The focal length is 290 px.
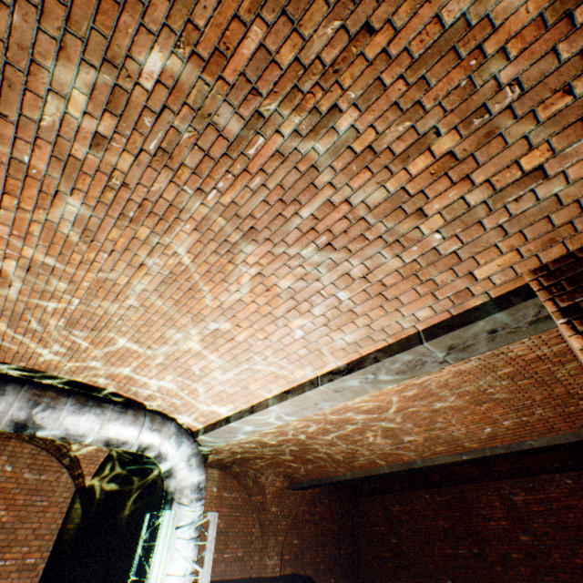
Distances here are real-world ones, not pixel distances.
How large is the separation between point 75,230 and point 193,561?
4.43m

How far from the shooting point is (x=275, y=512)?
9.08 metres

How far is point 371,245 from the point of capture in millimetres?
2180

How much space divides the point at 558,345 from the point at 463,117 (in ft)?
11.1

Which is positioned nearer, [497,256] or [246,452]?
[497,256]

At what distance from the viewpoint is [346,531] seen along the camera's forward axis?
1128cm

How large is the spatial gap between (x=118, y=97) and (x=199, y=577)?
17.0ft

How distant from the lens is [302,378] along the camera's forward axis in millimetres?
3430

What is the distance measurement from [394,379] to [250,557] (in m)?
8.99

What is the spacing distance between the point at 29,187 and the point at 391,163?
7.59 feet

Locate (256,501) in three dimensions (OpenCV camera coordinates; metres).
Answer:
(-1.10, 6.59, 9.15)

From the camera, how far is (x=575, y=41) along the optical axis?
4.40 ft

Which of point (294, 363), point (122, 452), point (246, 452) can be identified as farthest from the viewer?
point (246, 452)

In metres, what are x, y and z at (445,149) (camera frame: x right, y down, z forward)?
(0.90, -0.83, 1.70)

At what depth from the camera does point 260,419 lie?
13.3 ft

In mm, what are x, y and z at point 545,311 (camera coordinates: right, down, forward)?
(1931, 156, 2219)

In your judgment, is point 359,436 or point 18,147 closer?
point 18,147

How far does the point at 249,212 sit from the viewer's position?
6.82 ft

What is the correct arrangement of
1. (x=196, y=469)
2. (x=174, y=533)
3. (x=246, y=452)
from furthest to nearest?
(x=246, y=452), (x=196, y=469), (x=174, y=533)

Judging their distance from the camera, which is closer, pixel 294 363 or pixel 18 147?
pixel 18 147

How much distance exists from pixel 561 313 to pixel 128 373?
4.55 meters

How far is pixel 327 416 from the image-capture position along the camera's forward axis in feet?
17.3

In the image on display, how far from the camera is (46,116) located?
158 cm
